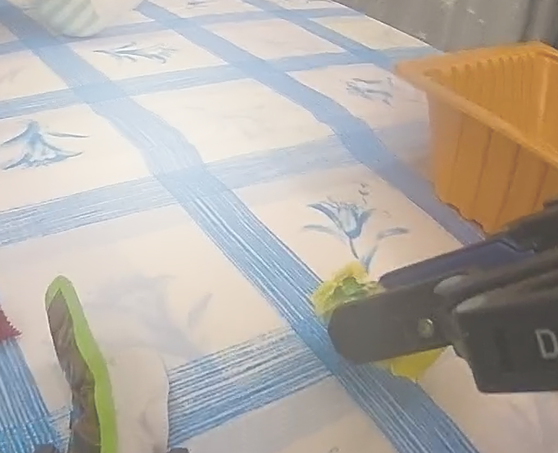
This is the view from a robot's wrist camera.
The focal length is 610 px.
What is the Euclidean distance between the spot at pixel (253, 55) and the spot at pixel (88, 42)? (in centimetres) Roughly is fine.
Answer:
12 centimetres
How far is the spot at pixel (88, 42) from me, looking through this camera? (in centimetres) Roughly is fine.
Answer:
42 centimetres
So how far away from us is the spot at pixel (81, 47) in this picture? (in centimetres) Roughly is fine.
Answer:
41 centimetres
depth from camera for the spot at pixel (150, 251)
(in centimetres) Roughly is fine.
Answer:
24 centimetres
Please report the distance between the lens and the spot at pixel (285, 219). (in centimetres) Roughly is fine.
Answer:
27 centimetres
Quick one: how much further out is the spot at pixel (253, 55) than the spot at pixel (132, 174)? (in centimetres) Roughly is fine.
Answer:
16 centimetres
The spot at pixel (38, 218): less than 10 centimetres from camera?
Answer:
no
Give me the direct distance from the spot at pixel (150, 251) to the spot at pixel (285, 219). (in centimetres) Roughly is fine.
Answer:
7 centimetres
